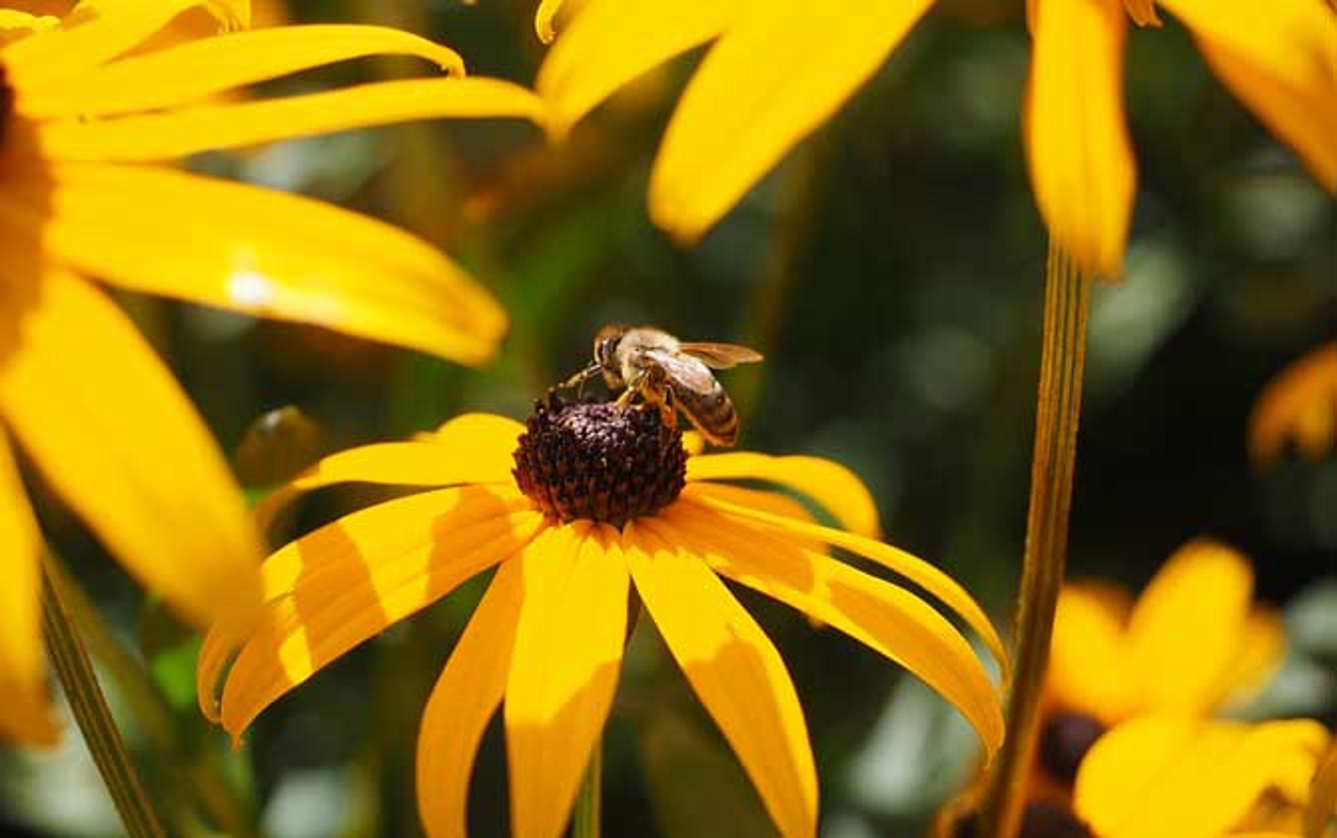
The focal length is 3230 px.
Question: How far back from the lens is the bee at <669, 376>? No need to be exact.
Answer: 0.31 metres

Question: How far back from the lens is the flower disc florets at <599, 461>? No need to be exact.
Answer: 0.29 metres

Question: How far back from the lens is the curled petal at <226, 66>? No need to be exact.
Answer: 0.25 metres

